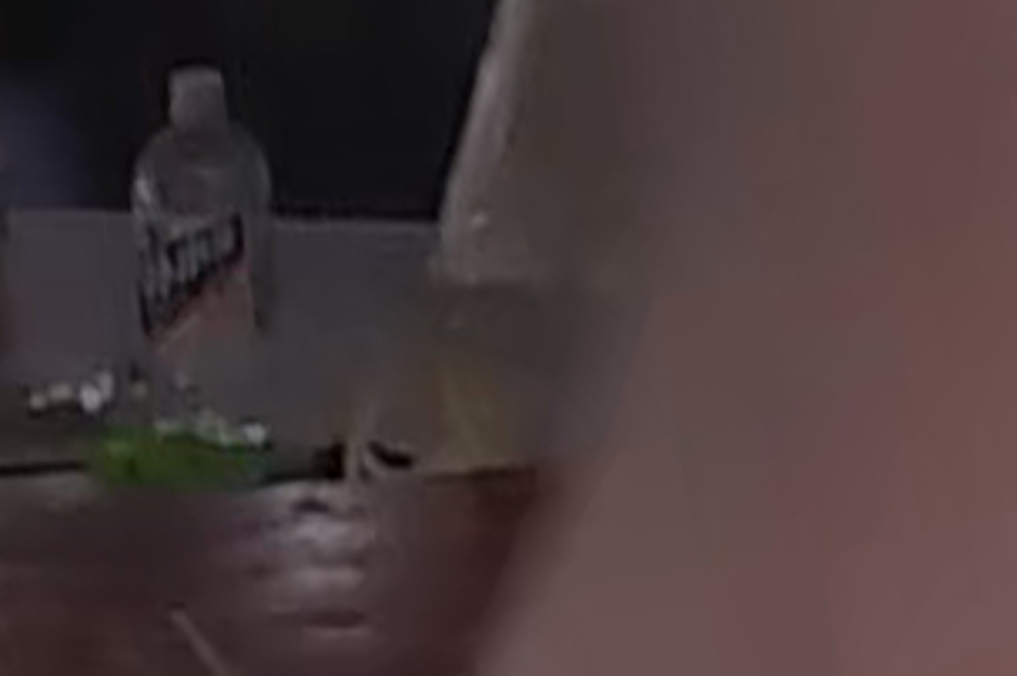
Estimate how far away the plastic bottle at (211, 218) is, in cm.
137.3
